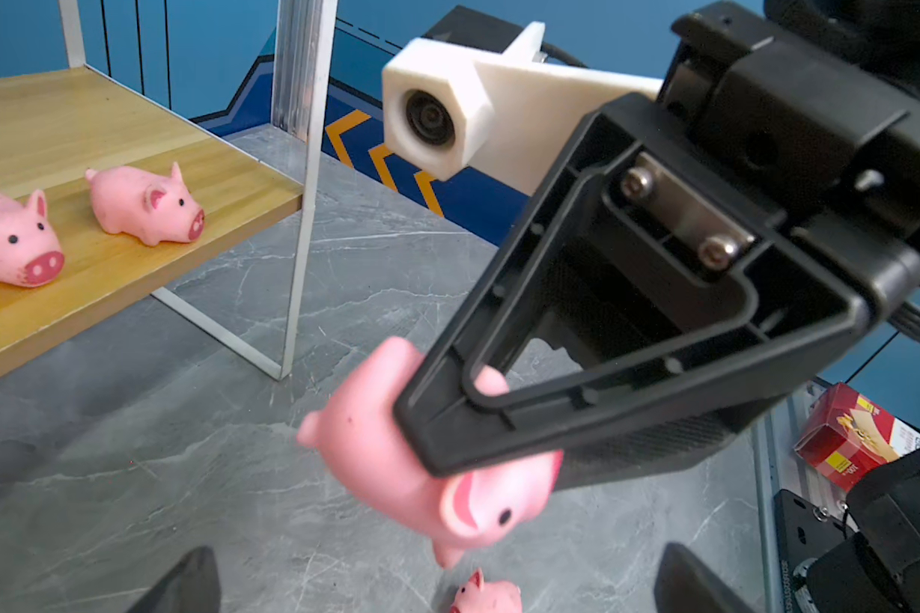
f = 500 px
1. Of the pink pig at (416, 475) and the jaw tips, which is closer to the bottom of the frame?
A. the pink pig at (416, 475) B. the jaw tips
B
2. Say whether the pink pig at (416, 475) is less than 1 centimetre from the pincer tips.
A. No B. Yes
A
